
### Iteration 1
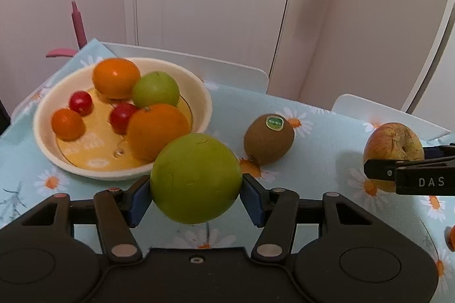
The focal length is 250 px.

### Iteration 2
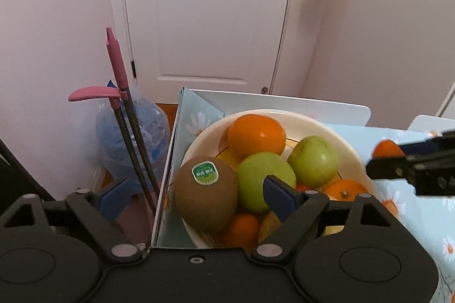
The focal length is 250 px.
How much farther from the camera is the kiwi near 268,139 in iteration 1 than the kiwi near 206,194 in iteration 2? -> 2.6 inches.
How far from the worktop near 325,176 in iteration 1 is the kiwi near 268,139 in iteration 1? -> Around 3.3 inches.
